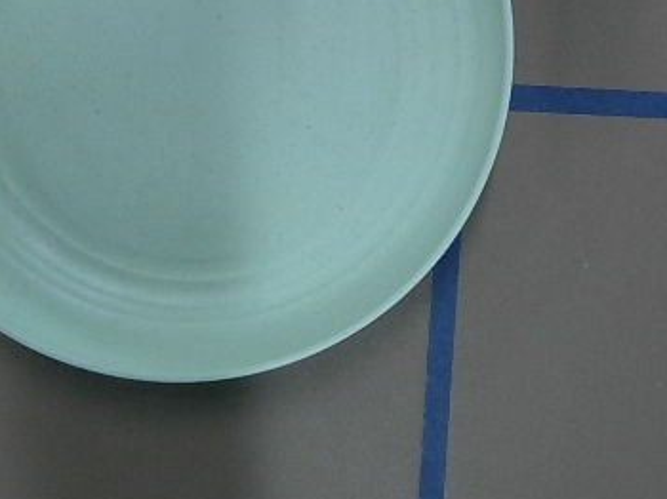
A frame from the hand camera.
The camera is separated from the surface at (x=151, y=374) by 311 mm.
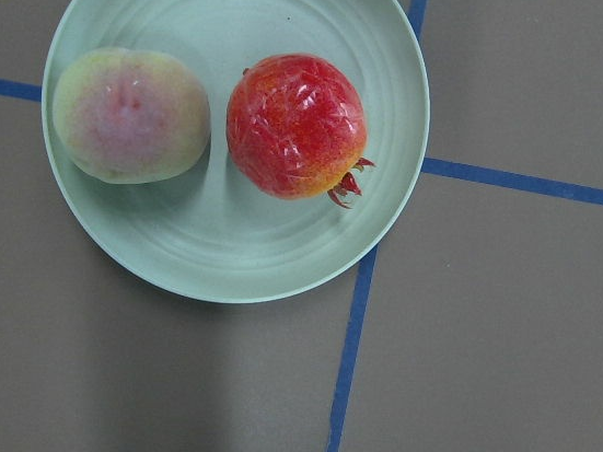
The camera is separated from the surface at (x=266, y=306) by 335 mm.
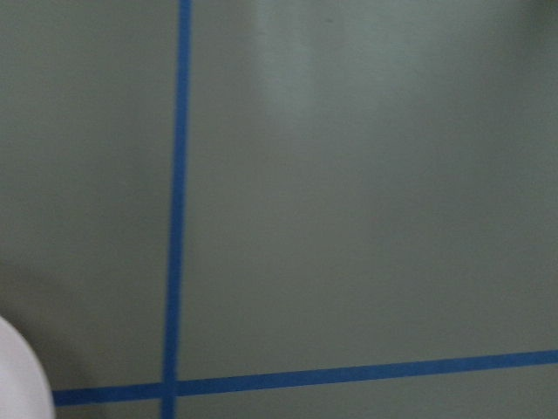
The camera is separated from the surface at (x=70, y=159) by 278 mm.
